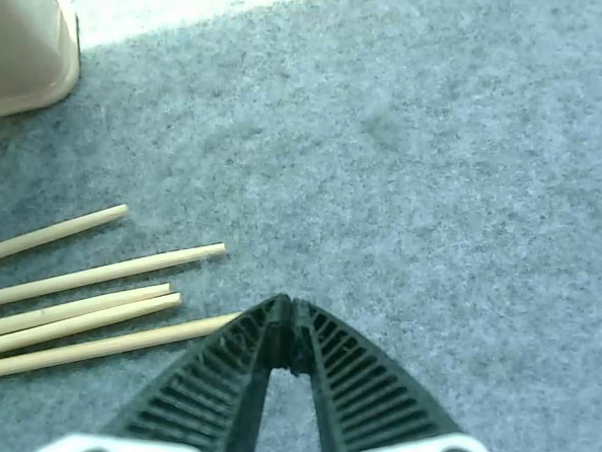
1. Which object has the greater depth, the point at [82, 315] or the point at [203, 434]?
That would be the point at [82, 315].
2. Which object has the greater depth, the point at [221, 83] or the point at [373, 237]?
That would be the point at [221, 83].
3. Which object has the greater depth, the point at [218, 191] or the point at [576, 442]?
That would be the point at [218, 191].
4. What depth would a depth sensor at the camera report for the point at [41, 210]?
Roughly 7.6 inches from the viewpoint.
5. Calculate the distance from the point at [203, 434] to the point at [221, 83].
It's about 6.6 inches.
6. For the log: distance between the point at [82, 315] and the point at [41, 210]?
Somewhere around 2.1 inches.
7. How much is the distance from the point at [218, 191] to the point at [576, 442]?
Roughly 6.1 inches.
